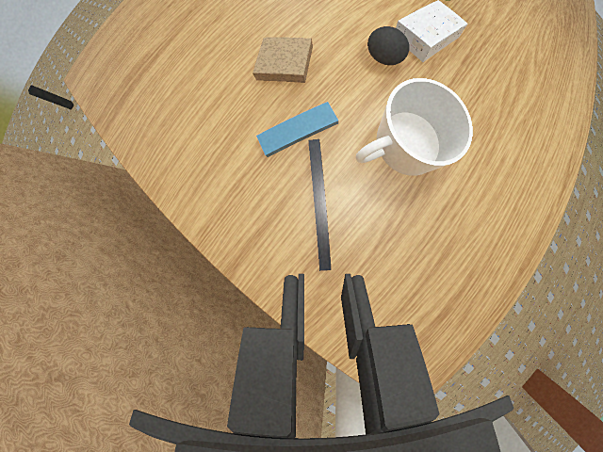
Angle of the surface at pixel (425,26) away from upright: 90 deg
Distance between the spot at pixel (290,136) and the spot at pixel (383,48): 16.7 cm
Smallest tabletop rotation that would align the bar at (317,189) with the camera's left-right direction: 85 deg
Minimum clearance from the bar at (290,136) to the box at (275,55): 4.5 cm
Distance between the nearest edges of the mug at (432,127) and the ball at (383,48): 6.0 cm
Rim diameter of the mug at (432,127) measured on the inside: 8.8 cm
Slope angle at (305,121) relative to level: 0 deg
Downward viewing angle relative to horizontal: 83 deg
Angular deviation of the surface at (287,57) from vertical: 90 deg
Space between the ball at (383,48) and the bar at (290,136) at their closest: 9.2 cm
